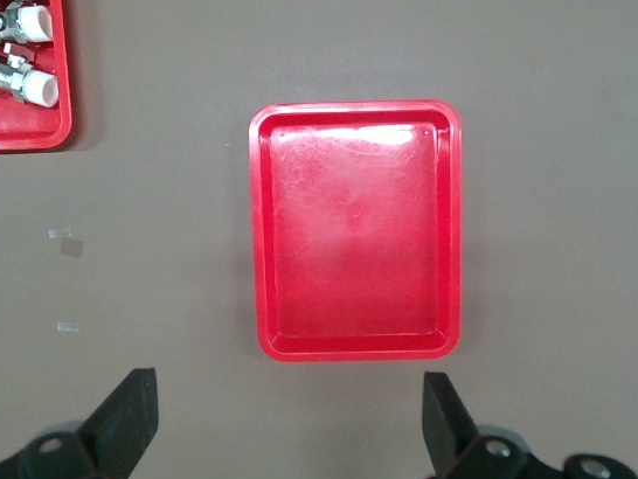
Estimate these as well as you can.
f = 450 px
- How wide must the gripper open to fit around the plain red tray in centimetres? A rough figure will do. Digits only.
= 26
